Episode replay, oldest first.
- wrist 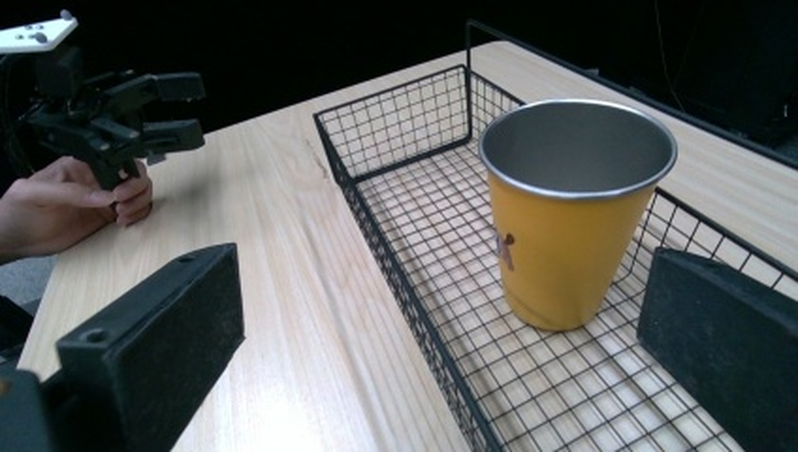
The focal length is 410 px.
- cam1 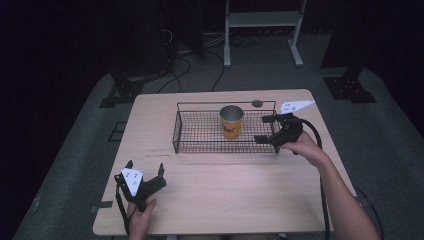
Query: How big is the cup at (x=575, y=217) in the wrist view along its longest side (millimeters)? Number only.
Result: 115
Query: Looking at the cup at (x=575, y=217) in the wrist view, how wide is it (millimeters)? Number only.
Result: 77
